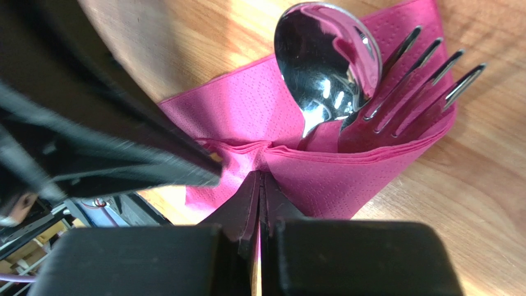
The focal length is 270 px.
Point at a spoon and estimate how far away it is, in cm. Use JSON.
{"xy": [326, 47], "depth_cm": 8.2}
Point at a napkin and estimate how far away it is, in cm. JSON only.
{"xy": [238, 113], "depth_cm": 13.4}
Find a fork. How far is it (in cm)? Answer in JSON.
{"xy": [364, 137], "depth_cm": 9.8}
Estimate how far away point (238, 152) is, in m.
0.143
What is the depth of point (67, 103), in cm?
9.2
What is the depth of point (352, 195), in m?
0.108
